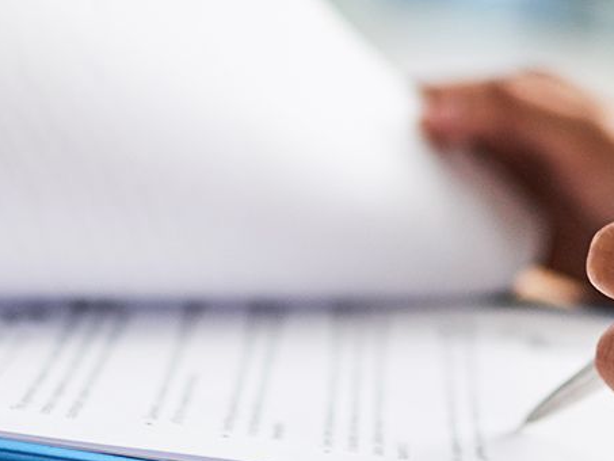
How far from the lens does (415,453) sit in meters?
0.41

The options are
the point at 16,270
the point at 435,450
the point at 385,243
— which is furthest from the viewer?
the point at 385,243

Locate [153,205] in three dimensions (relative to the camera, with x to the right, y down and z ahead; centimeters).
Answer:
(-5, -1, 53)

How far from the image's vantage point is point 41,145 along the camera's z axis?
0.49 metres

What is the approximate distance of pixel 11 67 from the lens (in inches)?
18.6

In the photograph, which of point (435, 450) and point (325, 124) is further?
point (325, 124)

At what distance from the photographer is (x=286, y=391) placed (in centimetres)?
46

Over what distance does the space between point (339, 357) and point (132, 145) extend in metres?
0.10

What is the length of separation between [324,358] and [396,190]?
12 cm

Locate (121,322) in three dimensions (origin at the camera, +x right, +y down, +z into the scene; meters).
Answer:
(-0.07, 0.03, 0.52)

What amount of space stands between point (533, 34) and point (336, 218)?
16.5ft

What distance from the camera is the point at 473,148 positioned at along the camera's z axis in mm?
681

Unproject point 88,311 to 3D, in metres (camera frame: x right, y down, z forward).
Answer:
(-0.08, 0.03, 0.53)

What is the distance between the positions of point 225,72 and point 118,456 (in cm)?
21

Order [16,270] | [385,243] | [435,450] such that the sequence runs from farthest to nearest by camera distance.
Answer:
[385,243]
[16,270]
[435,450]

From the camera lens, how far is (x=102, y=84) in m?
0.50

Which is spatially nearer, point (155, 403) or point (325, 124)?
point (155, 403)

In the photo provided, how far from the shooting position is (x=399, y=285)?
607 millimetres

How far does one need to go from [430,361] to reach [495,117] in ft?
0.59

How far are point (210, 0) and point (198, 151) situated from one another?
0.21ft

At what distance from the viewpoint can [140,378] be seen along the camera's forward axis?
452 mm

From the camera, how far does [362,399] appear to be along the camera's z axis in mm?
465

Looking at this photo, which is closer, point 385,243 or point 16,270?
point 16,270
